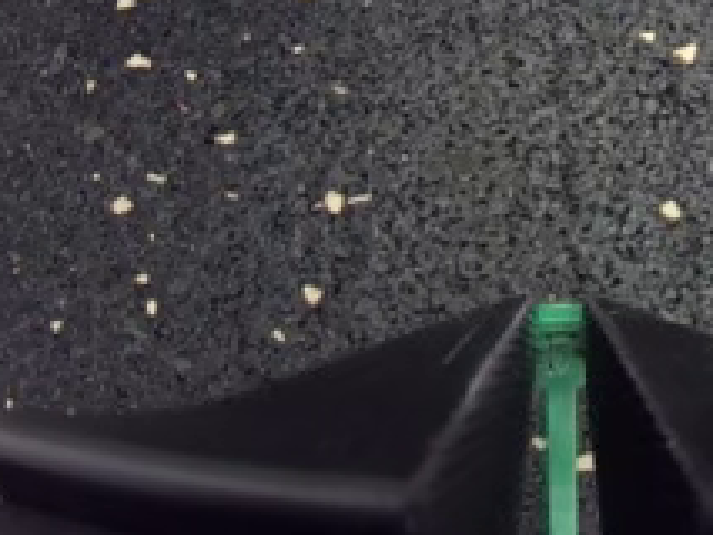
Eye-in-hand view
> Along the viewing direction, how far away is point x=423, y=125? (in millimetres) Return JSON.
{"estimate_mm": 176}
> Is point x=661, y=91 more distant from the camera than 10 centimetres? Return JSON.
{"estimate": true}
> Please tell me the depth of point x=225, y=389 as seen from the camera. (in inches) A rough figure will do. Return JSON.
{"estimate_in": 7}
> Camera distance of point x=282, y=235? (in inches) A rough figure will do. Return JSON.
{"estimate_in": 7}
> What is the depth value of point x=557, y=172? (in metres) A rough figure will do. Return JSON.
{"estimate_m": 0.17}
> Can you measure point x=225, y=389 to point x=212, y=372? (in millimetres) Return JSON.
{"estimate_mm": 5}
